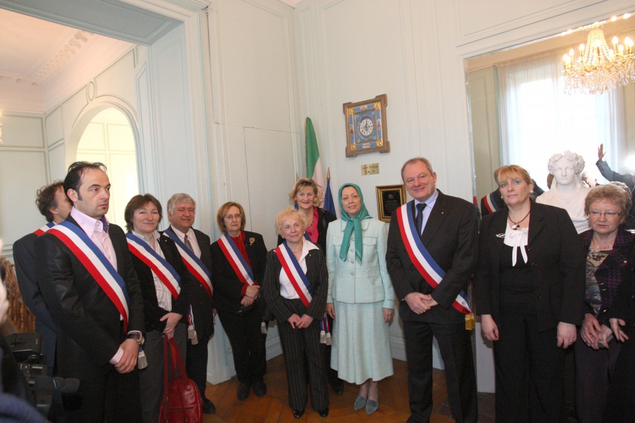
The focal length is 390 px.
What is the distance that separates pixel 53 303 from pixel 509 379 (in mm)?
2060

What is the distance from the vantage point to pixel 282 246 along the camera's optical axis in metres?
2.39

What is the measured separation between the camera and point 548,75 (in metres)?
2.42

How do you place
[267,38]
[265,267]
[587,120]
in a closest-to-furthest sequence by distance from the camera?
[587,120], [265,267], [267,38]

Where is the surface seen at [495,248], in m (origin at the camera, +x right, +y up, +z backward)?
(0.87, -0.18, -1.92)

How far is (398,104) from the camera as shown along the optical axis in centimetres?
310

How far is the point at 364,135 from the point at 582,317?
2.05m

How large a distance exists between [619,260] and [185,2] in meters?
3.15

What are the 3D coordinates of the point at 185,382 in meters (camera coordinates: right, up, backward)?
(-0.71, -0.92, -2.11)

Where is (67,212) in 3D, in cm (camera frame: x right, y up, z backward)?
(-135, 0, -213)

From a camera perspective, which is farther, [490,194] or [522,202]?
[490,194]

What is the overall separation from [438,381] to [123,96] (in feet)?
13.6

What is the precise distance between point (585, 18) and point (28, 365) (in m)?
3.06

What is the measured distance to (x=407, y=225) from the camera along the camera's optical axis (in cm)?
212

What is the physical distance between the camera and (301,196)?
2.73 m

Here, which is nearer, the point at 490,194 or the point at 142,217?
the point at 142,217

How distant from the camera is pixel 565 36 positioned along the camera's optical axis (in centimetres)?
238

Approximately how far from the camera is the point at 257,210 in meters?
3.35

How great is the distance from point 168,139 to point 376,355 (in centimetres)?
234

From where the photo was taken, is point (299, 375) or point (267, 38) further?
point (267, 38)

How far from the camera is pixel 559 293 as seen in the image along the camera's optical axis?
182cm

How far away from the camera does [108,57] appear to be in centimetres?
458

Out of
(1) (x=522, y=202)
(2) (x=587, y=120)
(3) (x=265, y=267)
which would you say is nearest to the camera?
(1) (x=522, y=202)
